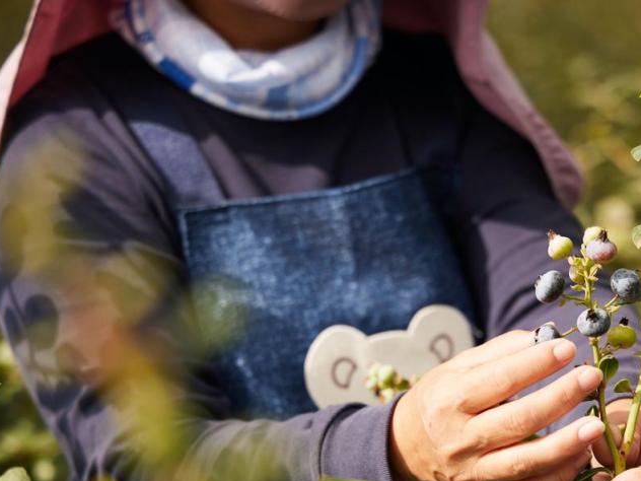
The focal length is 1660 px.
The depth of the grey long-sleeve shirt seen at x=147, y=271 is 1.44 m.
